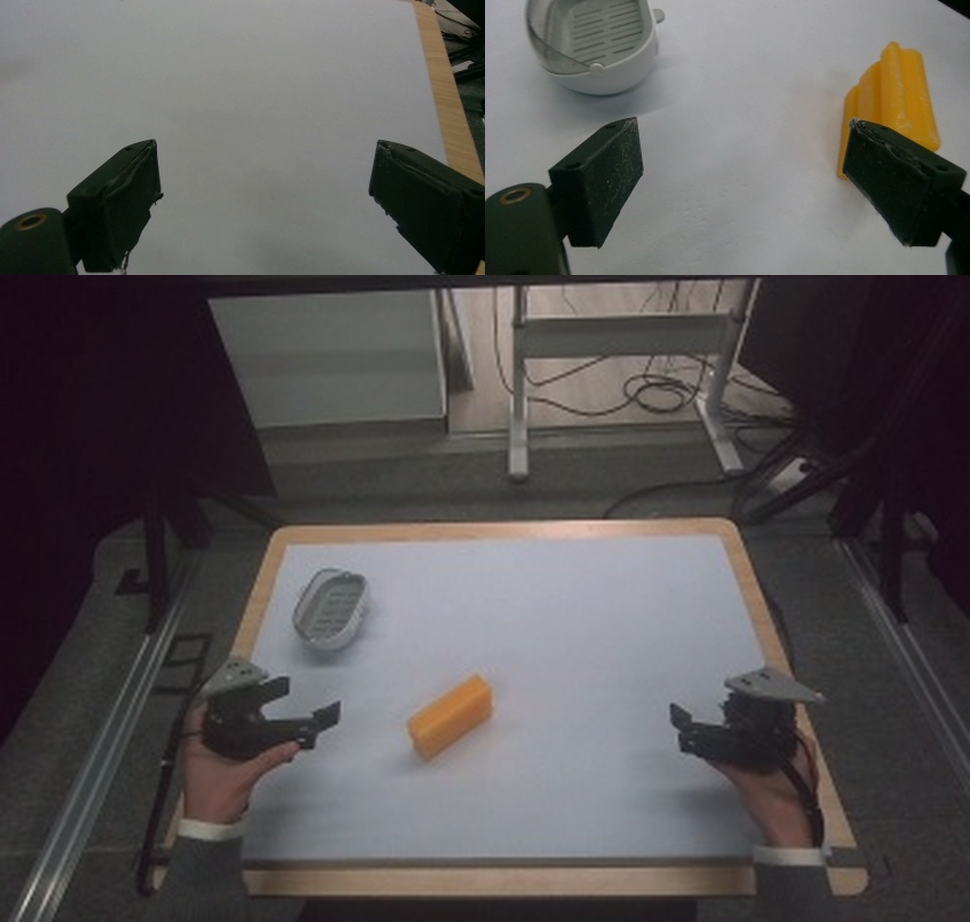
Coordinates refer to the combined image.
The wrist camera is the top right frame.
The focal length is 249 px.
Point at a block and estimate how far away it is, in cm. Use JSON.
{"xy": [894, 97], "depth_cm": 16.9}
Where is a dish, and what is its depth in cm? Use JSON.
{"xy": [594, 43], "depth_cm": 20.2}
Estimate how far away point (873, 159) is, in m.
0.08
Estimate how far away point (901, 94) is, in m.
0.17
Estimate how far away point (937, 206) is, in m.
0.07
